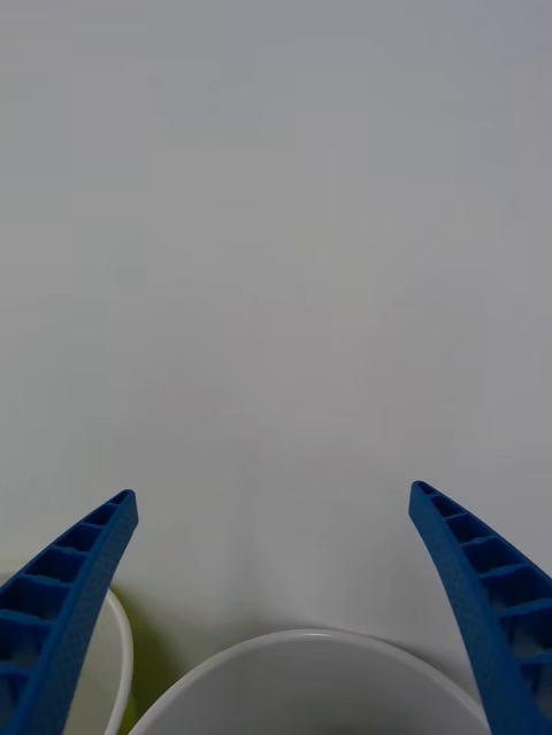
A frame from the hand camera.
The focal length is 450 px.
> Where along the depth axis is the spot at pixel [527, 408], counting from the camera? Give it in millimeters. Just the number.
190
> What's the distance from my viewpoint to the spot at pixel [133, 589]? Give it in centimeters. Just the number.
30.9
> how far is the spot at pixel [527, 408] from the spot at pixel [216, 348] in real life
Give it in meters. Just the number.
0.144
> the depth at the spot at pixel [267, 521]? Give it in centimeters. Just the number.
24.7
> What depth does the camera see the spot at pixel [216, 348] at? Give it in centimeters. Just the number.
22.9
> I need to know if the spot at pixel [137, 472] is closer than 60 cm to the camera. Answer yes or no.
yes
